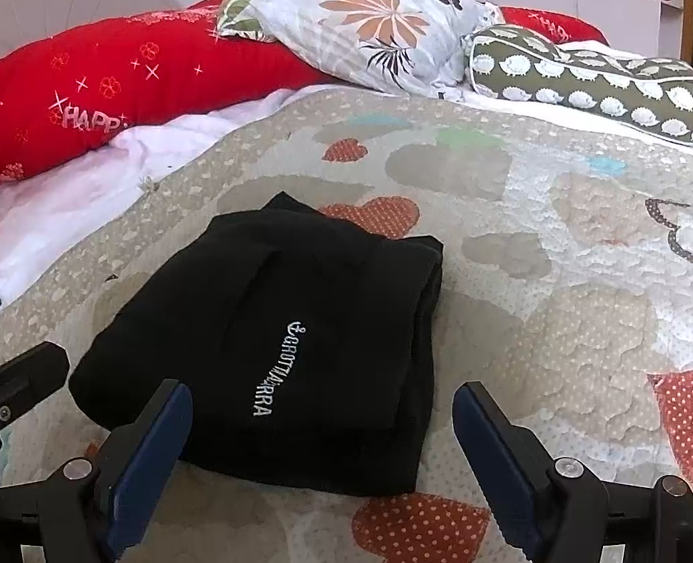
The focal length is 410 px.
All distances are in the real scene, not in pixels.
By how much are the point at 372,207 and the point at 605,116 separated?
41.1 cm

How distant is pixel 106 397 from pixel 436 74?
2.133ft

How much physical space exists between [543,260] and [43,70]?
80.8 cm

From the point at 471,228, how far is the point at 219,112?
1.737 feet

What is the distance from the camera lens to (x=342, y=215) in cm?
35.8

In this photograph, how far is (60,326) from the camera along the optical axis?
0.941ft

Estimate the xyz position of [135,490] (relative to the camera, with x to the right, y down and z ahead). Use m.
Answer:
(-0.043, 0.044, 0.069)

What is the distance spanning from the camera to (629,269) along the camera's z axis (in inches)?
10.26

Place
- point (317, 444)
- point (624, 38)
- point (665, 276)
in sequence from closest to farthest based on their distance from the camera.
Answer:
point (317, 444)
point (665, 276)
point (624, 38)

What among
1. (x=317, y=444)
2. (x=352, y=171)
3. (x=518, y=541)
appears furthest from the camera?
(x=352, y=171)

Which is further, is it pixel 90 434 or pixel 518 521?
pixel 90 434

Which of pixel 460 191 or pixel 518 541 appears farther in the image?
pixel 460 191

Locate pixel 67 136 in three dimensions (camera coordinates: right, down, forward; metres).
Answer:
(-0.495, -0.261, 0.578)

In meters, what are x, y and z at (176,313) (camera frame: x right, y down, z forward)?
(-0.096, 0.018, 0.218)

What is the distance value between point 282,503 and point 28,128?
2.455ft

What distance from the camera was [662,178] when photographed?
355mm

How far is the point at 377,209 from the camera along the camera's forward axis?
14.13 inches

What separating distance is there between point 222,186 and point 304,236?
0.217 metres

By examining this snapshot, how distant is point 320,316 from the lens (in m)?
0.223

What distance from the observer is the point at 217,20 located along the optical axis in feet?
1.965

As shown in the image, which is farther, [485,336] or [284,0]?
[284,0]

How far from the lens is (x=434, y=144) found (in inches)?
16.61

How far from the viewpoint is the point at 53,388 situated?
12.0 cm
